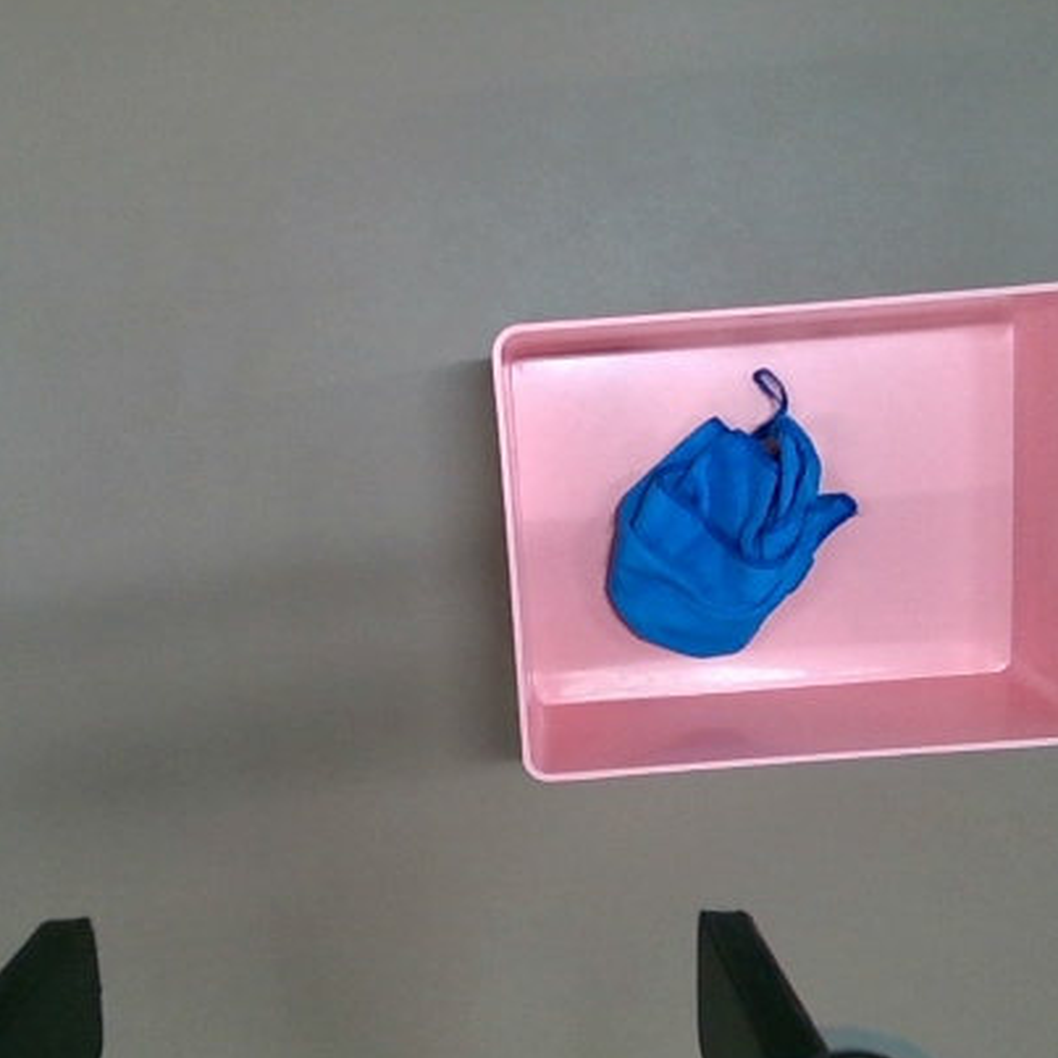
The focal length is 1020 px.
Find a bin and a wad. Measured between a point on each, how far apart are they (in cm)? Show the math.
Bin: at (515, 560), depth ≈ 54.8 cm
Wad: at (718, 542), depth ≈ 60.0 cm
Difference in the image plane ≈ 12.3 cm
Depth difference = 60.0 − 54.8 = 5.2 cm
Distance = √(difference in the image plane² + depth difference²) = √(12.3² + 5.2²) = 13.4 cm
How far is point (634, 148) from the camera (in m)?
0.589
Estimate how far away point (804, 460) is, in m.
0.594
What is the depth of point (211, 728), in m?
0.654
